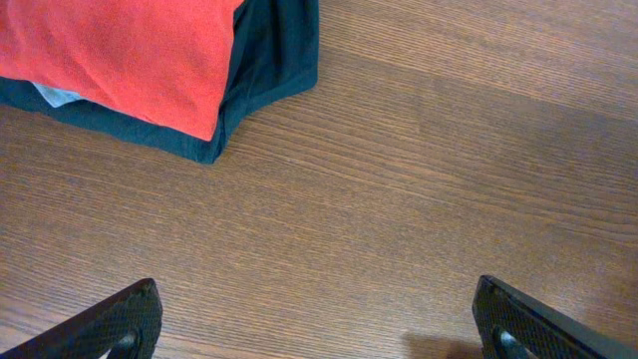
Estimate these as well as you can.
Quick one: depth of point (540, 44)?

It's 0.284 m away.

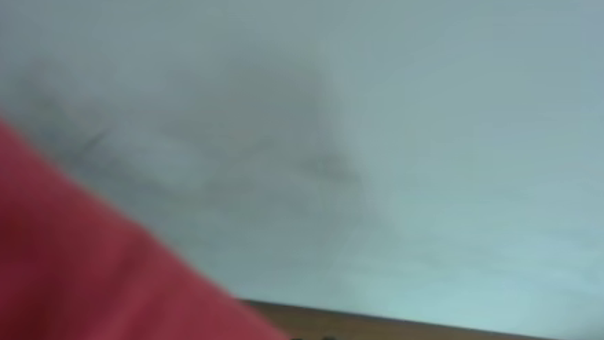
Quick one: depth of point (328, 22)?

It's 0.167 m away.

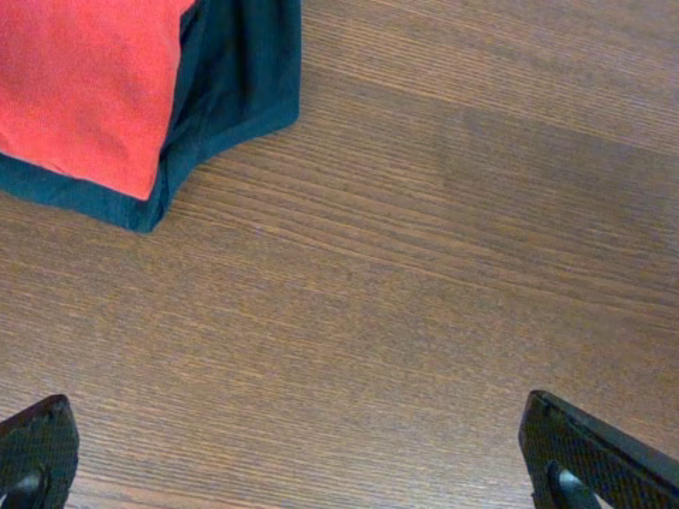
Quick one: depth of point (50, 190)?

It's 0.218 m away.

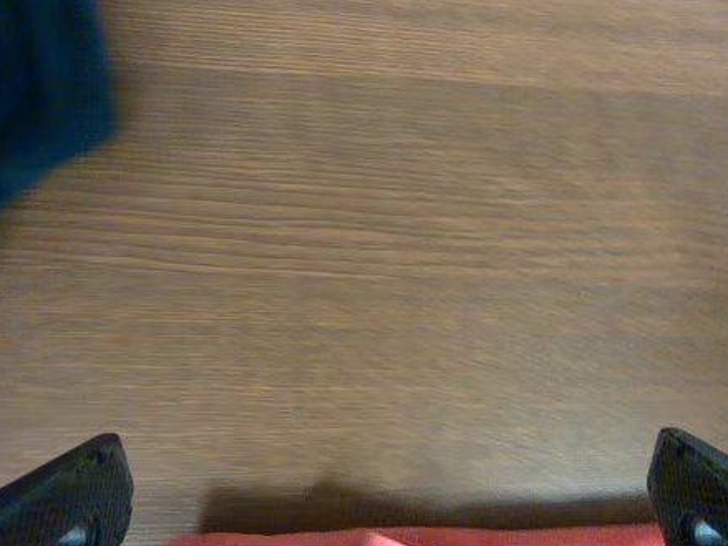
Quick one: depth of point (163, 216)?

It's 0.267 m away.

